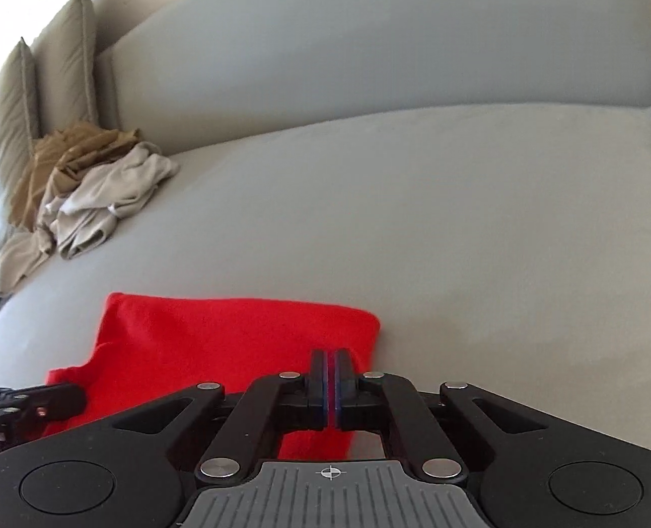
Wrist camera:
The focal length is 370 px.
Q: Tell me if the spot at [638, 279] is beyond 6 cm from the camera. True or false?
A: True.
Q: At what distance from the camera does the spot at [299, 250] appear? Use centimeters. Digits only.
A: 24.8
Q: What's the 3D distance the spot at [447, 133] to the spot at [394, 189]? Use centimeters. Digits only.
A: 8.8
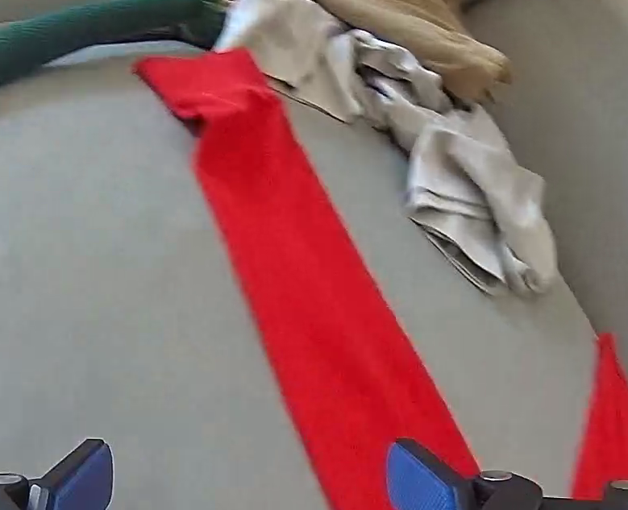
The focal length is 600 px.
Q: Tell me if the spot at [517, 300] is beyond 23 cm from the camera. True or false?
A: True.
Q: At what distance from the camera does the spot at [2, 240] appear? Use centimeters. Digits only.
A: 20.0
Q: What's the 3D distance the spot at [338, 425] to the spot at [451, 119]? Use centimeters. Digits only.
A: 30.1
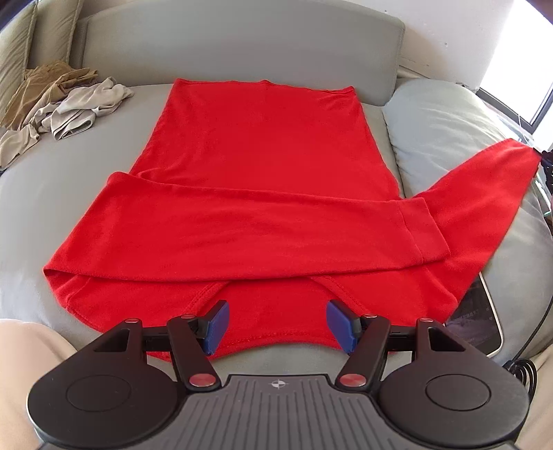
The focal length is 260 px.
Q: Tell me if the spot at [126, 63] is beyond 90 cm from the camera. True or false?
A: False.
Q: At what distance from the camera does the spot at [321, 190] appear? Use centimeters. Digits only.
A: 31.1
Q: What's the 3D distance the spot at [311, 127] to the spot at [417, 91]? Use centimeters. Digits only.
A: 31.5
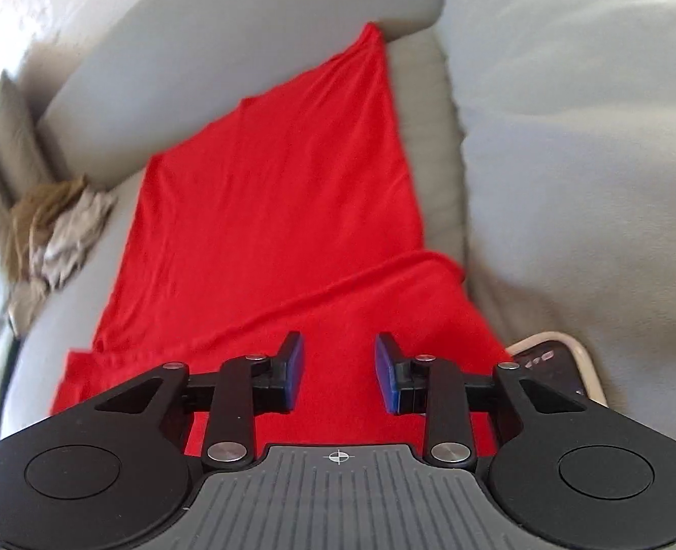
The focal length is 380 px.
Q: Tell me if the spot at [104, 248] is beyond 23 cm from the camera. True or false?
A: True.
Q: At what distance from the camera does the spot at [242, 67] appear? Use centimeters. Digits only.
A: 45.6
Q: What's the 3D distance the spot at [170, 41] to the spot at [104, 248]? Use centimeters. Digits only.
A: 33.1
